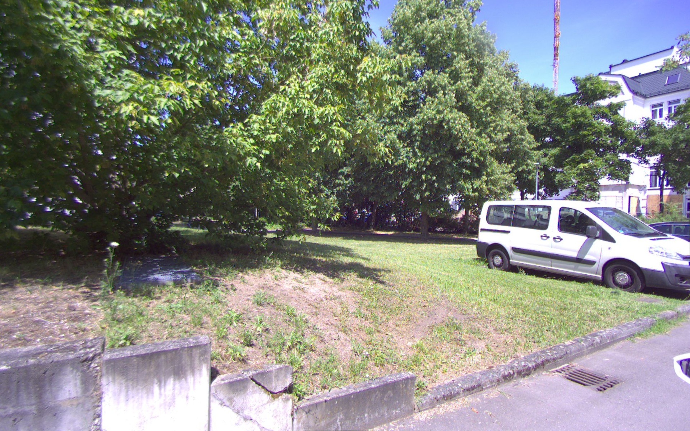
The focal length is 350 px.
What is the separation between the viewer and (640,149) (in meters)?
19.8

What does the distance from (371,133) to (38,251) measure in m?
4.82

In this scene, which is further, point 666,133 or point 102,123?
point 666,133

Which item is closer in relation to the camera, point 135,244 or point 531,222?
point 135,244

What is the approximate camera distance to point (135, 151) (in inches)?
159

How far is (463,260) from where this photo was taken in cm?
1014

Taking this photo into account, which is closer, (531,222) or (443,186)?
(531,222)

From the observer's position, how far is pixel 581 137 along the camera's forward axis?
21182mm

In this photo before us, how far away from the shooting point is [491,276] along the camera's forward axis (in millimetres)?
7365

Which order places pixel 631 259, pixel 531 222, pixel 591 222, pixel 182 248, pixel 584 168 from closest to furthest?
pixel 182 248, pixel 631 259, pixel 591 222, pixel 531 222, pixel 584 168

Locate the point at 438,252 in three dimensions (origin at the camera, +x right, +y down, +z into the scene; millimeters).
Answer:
(3142, 1139, 12225)

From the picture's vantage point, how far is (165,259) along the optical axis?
475 centimetres

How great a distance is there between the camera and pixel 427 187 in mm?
16706

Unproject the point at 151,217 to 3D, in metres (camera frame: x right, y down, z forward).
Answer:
(-3.06, -0.01, 5.53)

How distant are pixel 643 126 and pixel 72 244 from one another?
2531 cm

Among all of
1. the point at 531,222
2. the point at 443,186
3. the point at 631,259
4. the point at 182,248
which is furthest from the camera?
the point at 443,186

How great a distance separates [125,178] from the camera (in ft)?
13.3

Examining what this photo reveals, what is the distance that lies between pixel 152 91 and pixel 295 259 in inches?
143

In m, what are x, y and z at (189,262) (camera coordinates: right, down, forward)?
(-2.03, 0.54, 4.53)

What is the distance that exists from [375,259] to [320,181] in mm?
13283

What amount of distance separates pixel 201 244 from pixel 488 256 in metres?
7.56

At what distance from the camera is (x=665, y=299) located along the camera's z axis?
5811 millimetres

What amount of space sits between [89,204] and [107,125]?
7.77ft
